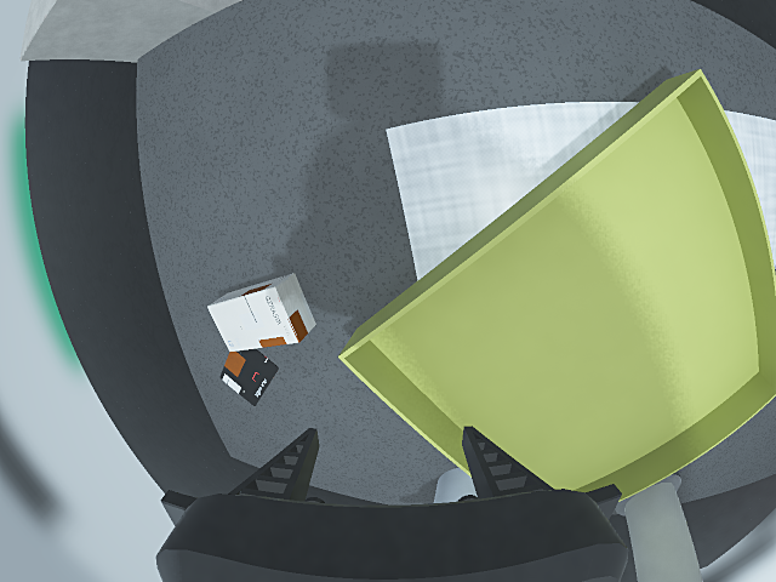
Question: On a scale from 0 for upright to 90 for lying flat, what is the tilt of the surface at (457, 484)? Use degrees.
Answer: 0

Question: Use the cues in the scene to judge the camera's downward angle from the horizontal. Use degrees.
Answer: 63

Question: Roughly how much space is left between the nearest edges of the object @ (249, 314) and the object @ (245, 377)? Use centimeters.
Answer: 0.7

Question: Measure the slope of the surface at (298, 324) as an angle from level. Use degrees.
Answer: 89

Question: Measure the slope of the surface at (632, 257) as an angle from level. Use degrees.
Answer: 0

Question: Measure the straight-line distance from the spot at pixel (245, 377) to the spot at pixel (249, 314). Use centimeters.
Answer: 11.8

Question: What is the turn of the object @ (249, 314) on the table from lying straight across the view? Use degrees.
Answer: 18

